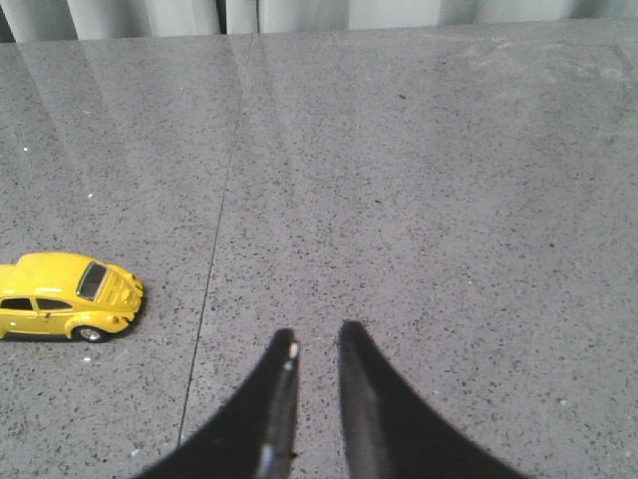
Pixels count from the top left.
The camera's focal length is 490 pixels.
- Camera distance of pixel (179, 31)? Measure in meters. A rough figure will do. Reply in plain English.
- The camera is 0.65 m from pixel (179, 31).
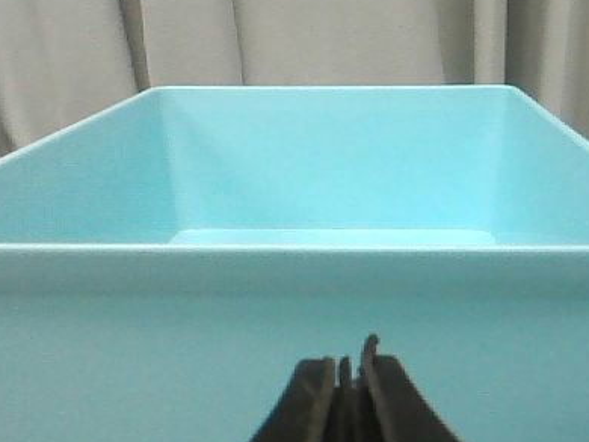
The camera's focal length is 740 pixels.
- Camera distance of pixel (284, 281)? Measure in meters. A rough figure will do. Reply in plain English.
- The camera is 0.20 m from pixel (284, 281).
